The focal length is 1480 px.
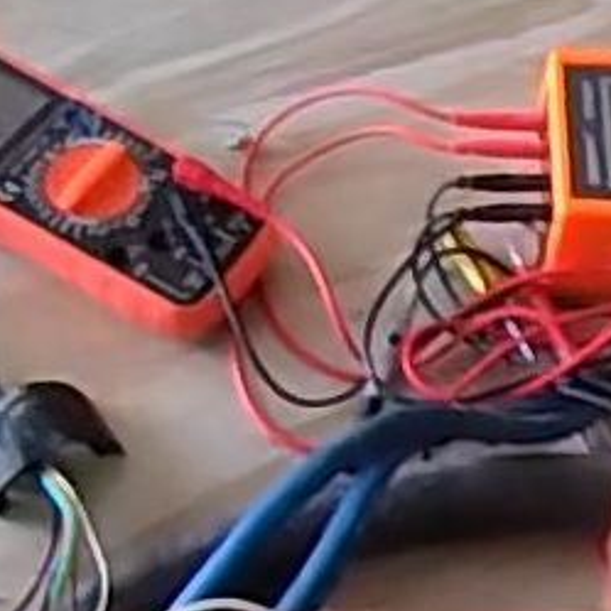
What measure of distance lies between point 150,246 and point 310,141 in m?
0.12

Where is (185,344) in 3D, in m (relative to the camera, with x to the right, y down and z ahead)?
(-0.053, 0.018, 0.662)

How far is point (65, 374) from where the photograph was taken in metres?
0.66

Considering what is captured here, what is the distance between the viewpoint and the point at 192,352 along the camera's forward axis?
66.1 centimetres

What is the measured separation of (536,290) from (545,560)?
0.407 feet

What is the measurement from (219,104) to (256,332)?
0.15m

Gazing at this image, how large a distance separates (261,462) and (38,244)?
5.45 inches

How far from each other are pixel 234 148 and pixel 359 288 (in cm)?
10.4

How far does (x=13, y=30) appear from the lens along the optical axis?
2.575 feet

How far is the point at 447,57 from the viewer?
2.557ft

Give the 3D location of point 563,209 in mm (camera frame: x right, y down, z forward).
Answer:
(112, -42, 637)

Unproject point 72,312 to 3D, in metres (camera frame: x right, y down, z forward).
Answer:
(-0.104, 0.004, 0.675)

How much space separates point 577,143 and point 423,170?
88mm

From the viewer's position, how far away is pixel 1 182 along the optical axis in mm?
666

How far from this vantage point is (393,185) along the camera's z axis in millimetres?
715

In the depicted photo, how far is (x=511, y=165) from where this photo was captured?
68.7 centimetres

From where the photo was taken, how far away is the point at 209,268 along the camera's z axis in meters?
0.65

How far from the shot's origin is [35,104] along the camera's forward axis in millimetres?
691
